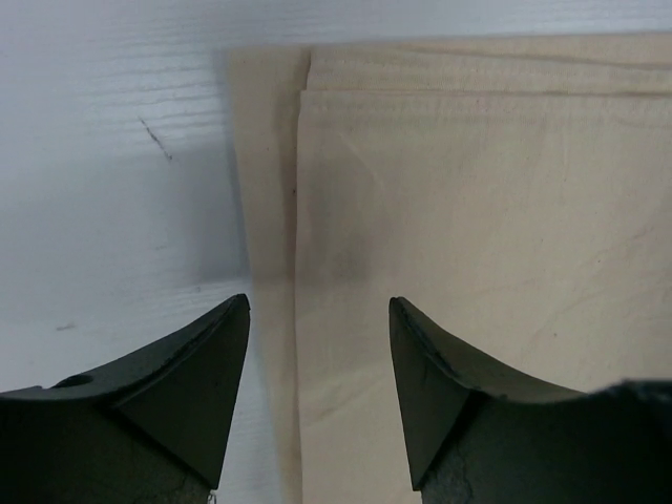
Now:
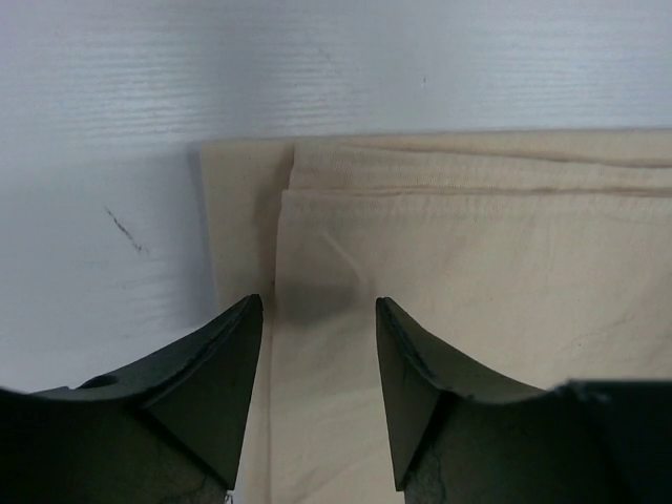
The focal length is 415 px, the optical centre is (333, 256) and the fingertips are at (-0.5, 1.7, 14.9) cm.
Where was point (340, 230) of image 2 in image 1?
[356, 131]
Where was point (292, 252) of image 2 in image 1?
[311, 152]
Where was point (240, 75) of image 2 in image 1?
out of view
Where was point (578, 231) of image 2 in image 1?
[591, 137]
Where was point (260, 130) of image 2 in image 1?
[279, 35]
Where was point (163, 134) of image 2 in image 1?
[189, 43]
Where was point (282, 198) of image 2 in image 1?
[301, 98]
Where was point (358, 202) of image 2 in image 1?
[372, 101]
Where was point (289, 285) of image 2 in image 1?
[310, 185]
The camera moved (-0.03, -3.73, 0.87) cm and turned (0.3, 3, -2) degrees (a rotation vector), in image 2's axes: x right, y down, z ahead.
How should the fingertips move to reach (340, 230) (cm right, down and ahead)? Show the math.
In image 1: (356, 131)
Lens distortion: small
Without the rotation = (356, 131) rotated by (-0.3, -3, 2) degrees = (339, 134)
Shift in y = 134 - 230 = -96 px
Pixels from centre = 134 - 256 = -122 px
Depth = (focal length * move down - pixels from centre * move ahead) / shift = (415 * (-3.73) - (-122) * 0.87) / (-96) = (-1547.95 - (-106.14)) / (-96) = -1441.81 / (-96) = 15.0 cm
Right of the camera = (x - centre x) * depth / focal length = (340 - 333) * 15.0 / 415 = 0.3 cm
Down from the camera = (y - centre y) * depth / focal length = (230 - 256) * 15.0 / 415 = -0.9 cm
Offset = (right, down, depth) - fingertips = (0.3, -0.9, 15.0) - (-0.5, 1.7, 14.9) = (0.8, -2.6, 0.1) cm
Between the fingers? no
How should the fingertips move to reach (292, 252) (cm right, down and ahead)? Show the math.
In image 1: (311, 152)
Lens distortion: small
Without the rotation = (311, 152) rotated by (-0.3, -3, 2) degrees = (293, 153)
Shift in y = 153 - 252 = -99 px
Pixels from centre = 153 - 256 = -103 px
Depth = (focal length * move down - pixels from centre * move ahead) / shift = (415 * (-3.73) - (-103) * 0.87) / (-99) = (-1547.95 - (-89.61)) / (-99) = -1458.34 / (-99) = 14.7 cm
Right of the camera = (x - centre x) * depth / focal length = (292 - 333) * 14.7 / 415 = -1.5 cm
Down from the camera = (y - centre y) * depth / focal length = (252 - 256) * 14.7 / 415 = -0.1 cm
Offset = (right, down, depth) - fingertips = (-1.5, -0.1, 14.7) - (-0.5, 1.7, 14.9) = (-1.0, -1.8, -0.2) cm
Between the fingers? maybe
